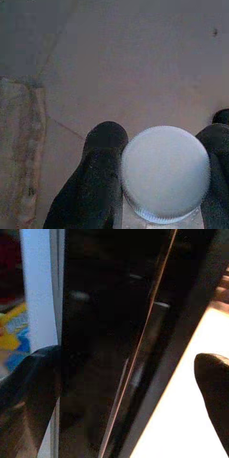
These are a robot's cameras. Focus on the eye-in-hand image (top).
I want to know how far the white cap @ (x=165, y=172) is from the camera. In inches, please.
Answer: 3.0
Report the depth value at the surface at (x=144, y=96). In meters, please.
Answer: 0.611
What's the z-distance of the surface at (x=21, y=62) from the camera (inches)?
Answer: 26.8
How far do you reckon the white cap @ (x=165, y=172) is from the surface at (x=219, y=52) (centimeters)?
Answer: 55.9
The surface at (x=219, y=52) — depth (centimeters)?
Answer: 56.6
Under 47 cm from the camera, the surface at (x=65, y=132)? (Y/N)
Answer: N.
